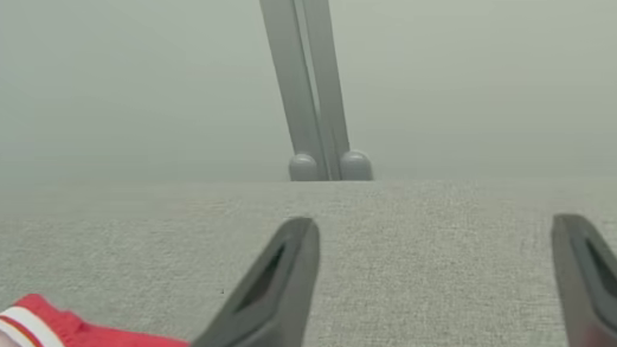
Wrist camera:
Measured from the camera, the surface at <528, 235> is 0.359m away.
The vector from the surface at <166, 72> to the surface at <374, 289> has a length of 0.533m.
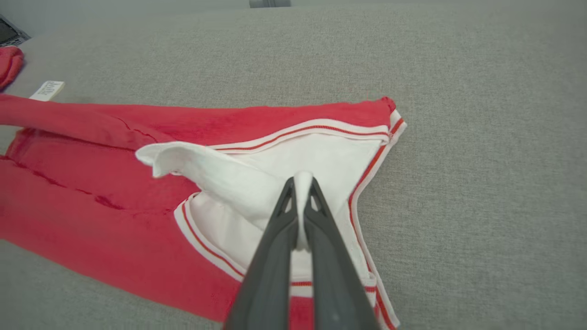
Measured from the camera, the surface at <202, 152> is 0.144m away.
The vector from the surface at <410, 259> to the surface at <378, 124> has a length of 0.098m.
